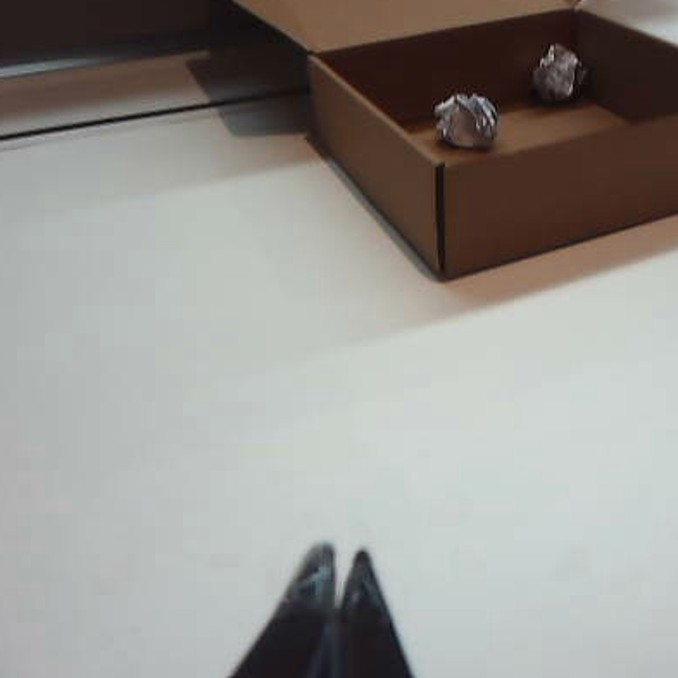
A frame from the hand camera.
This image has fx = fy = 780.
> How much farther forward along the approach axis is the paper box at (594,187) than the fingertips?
~304 mm
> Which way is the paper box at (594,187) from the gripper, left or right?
right
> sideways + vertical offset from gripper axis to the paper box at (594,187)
96 mm to the right, 79 mm down
